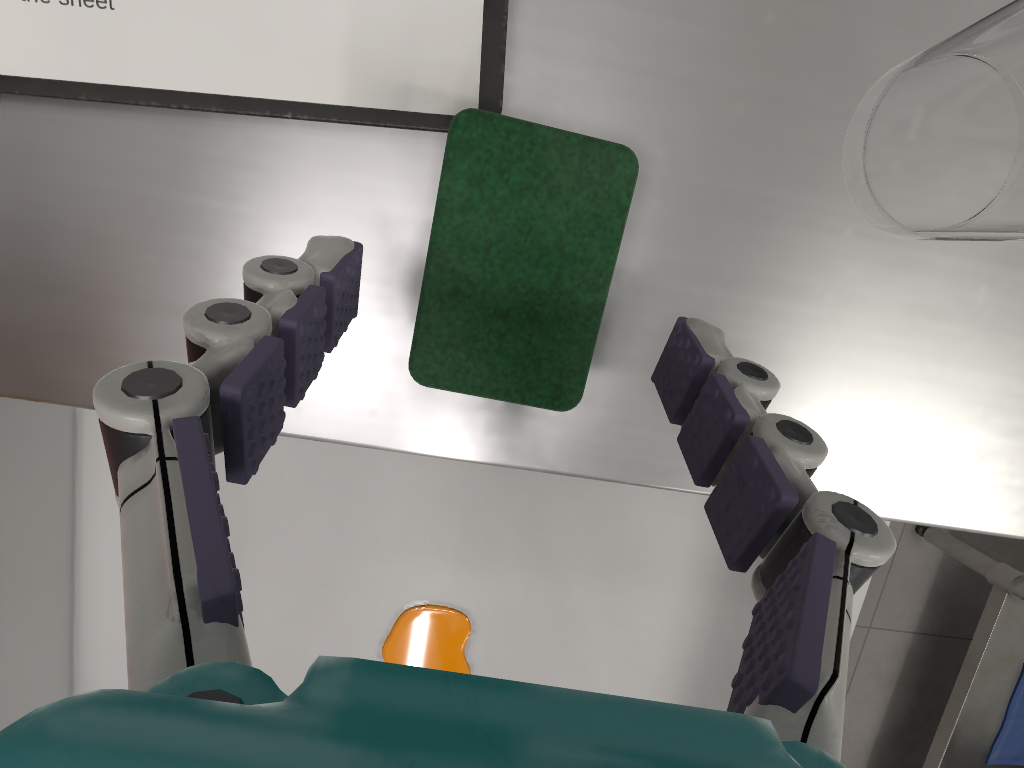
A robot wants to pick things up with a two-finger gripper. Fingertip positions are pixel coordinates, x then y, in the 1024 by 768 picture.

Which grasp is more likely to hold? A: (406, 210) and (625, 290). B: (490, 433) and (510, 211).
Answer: A

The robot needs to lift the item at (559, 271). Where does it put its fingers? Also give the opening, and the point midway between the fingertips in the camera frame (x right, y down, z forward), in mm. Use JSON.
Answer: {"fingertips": [[403, 245], [622, 292]], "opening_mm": 87, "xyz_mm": [1, -44, 213]}

